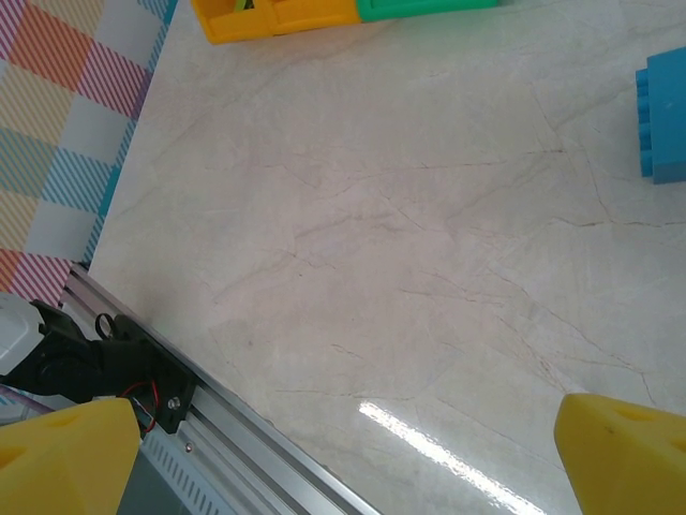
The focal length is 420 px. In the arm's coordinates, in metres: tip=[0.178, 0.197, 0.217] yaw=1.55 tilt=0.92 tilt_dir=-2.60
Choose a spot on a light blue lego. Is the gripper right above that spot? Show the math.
Light blue lego: at (660, 83)
Where the gripper would land: (538, 390)
Error right in the picture ~ 0.088 m
Error up in the picture ~ 0.158 m
Picture right, in the arm's axes = (cos(yaw), sin(yaw)) = (cos(1.55), sin(1.55)) = (0.021, 1.000)
Picture up, in the arm's axes = (-sin(yaw), cos(yaw)) = (-1.000, 0.021)
Move = error right * picture right + error up * picture up = 0.088 * (0.021, 1.000) + 0.158 * (-1.000, 0.021) = (-0.156, 0.091) m
Goal = tip + move = (0.178, 0.197) + (-0.156, 0.091) = (0.022, 0.288) m
Length of the move = sqrt((-0.156)**2 + 0.091**2) = 0.181 m
Lined up (within 0.02 m)? 0.181 >= 0.02, so no
